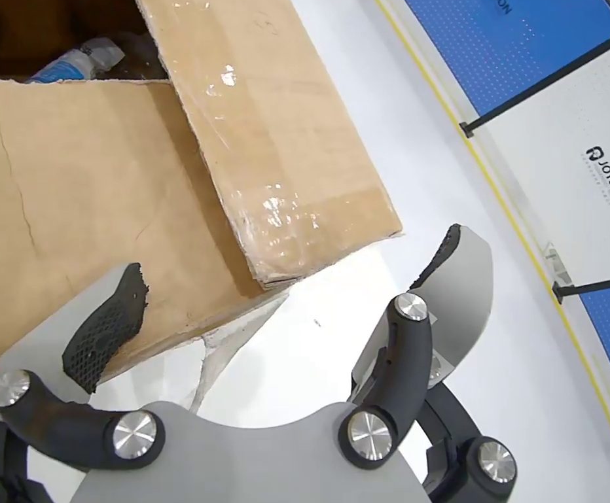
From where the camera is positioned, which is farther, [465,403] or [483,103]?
[483,103]

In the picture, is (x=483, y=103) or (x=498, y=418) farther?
(x=483, y=103)

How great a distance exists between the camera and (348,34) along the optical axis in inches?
70.94

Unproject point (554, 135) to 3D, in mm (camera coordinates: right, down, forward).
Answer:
(1694, -778, 2166)

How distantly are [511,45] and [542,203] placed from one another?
3.747ft

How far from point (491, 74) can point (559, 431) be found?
2343 mm

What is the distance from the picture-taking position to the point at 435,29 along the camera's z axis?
232.2 centimetres

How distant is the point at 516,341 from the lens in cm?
192.6

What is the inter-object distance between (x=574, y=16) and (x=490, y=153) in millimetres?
971

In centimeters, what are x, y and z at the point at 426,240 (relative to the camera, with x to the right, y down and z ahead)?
(59.1, -5.0, 165.7)

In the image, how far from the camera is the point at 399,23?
2.304 m

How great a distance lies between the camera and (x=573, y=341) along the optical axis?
2417mm

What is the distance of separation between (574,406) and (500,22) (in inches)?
101.93

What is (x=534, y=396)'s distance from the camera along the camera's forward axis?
1885mm

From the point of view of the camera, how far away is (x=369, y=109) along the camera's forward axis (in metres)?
1.685

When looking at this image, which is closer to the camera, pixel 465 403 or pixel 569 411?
pixel 465 403

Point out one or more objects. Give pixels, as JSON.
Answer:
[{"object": "bottle", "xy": [75, 63]}]

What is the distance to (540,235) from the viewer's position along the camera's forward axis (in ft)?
8.144
